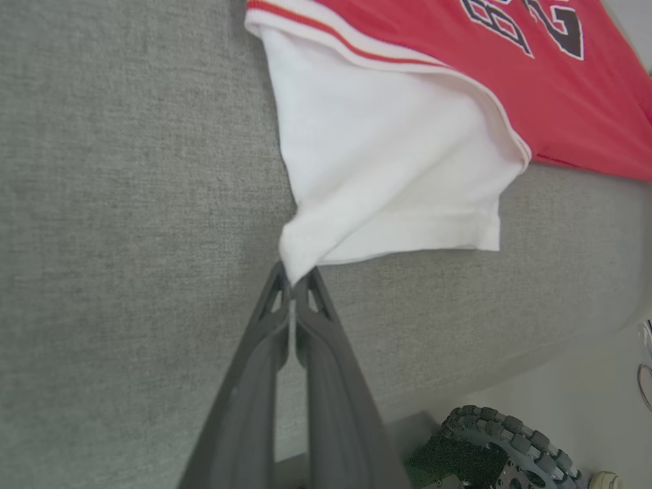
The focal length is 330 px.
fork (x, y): no fork in view
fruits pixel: no fruits visible
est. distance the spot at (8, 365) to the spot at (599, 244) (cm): 32.3
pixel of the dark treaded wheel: (501, 441)
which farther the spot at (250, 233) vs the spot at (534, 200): spot at (534, 200)
